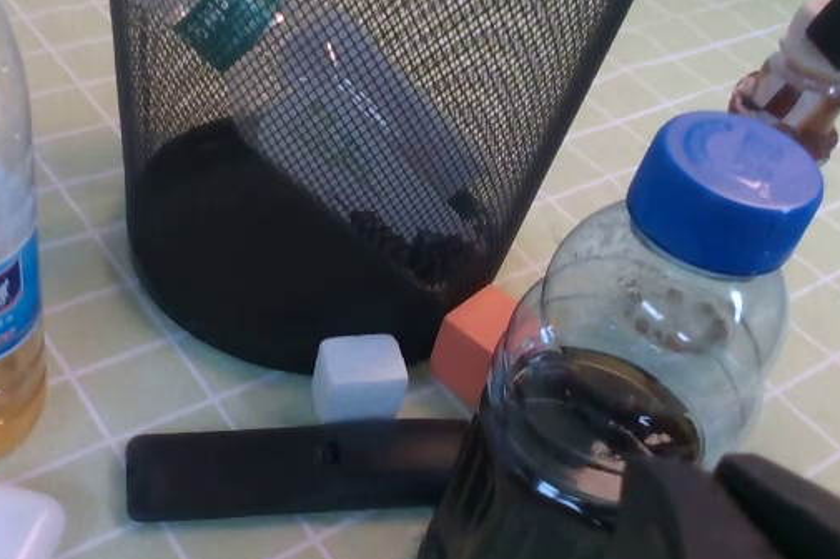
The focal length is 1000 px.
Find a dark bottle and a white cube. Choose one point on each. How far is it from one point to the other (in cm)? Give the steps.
Dark bottle: pixel (641, 350), depth ≈ 24.9 cm
White cube: pixel (360, 375), depth ≈ 40.0 cm
Difference across the image ≈ 6.5 cm
Depth difference = 40.0 - 24.9 = 15.1 cm
Total distance = sqrt(difference across the image^2 + depth difference^2) = sqrt(6.5^2 + 15.1^2) = 16.4 cm
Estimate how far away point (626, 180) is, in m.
0.575
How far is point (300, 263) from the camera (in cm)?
39.9
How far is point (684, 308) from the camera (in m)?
0.239
